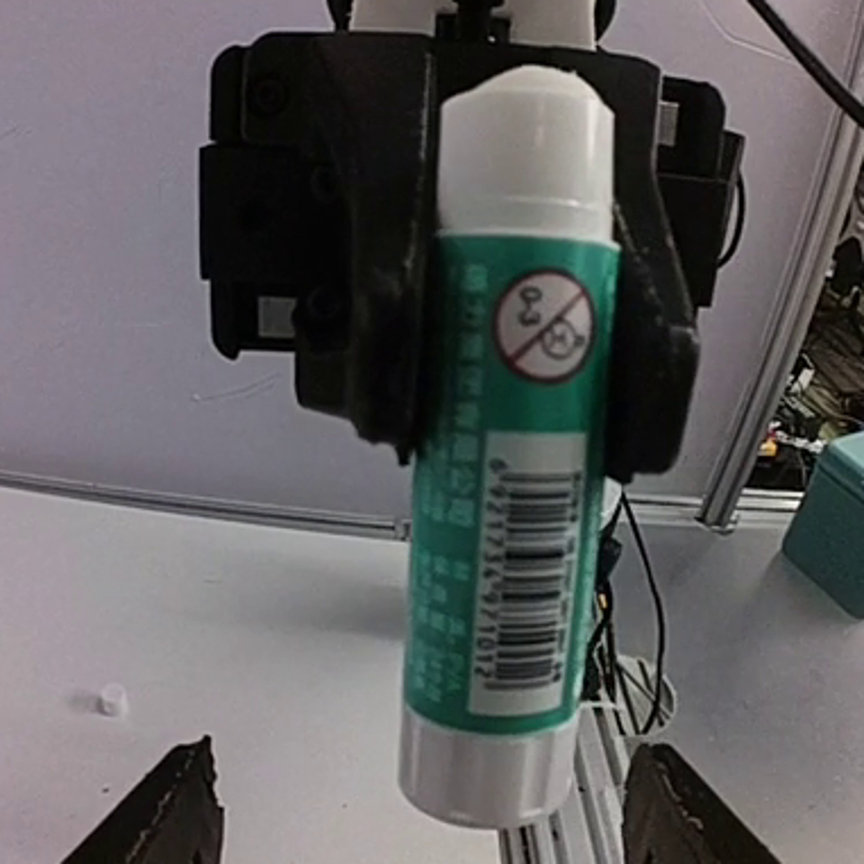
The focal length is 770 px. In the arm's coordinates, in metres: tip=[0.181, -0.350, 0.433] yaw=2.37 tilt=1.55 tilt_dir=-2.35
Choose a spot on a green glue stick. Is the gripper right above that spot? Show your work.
Green glue stick: at (527, 255)
Spot straight below the gripper: (426, 788)
Offset right in the picture ≈ -0.001 m
Offset up in the picture ≈ 0.006 m
Picture right, in the arm's axes = (cos(yaw), sin(yaw)) = (cos(2.37), sin(2.37)) = (-0.717, 0.697)
Picture up, in the arm's axes = (-sin(yaw), cos(yaw)) = (-0.697, -0.717)
Move = offset right × picture right + offset up × picture up = -0.001 × (-0.717, 0.697) + 0.006 × (-0.697, -0.717) = (-0.003, -0.005) m
New position = tip + move = (0.181, -0.350) + (-0.003, -0.005) = (0.178, -0.355) m
Distance to move = √((-0.003)² + (-0.005)²) = 0.006 m
Lined up (within 0.02 m)? 0.006 < 0.02, so yes
